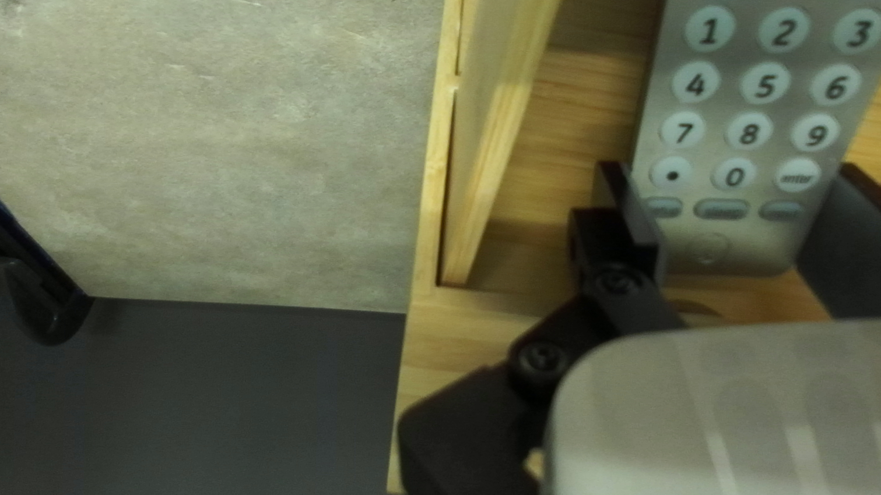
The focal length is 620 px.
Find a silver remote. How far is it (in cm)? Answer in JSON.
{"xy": [767, 117], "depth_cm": 13.7}
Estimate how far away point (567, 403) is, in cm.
7.6
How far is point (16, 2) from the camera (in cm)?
28.5
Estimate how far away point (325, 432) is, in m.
0.484
